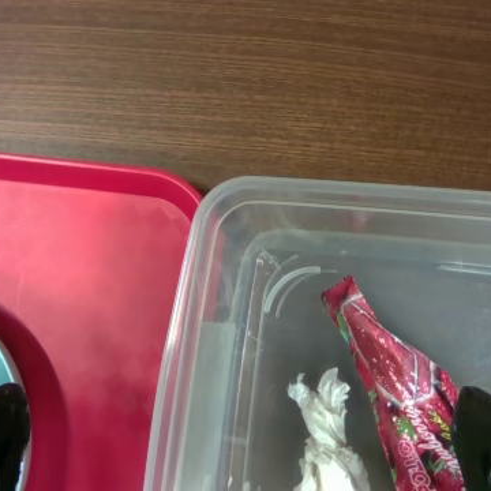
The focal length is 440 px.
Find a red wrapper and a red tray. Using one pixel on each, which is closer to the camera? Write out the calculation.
Red wrapper: pixel (412, 389), depth ≈ 21.3 cm
Red tray: pixel (45, 239), depth ≈ 27.1 cm
Comparison: 21.3 < 27.1
Answer: red wrapper
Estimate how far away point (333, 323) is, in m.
0.24
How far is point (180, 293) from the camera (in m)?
0.15
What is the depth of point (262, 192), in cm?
15.4
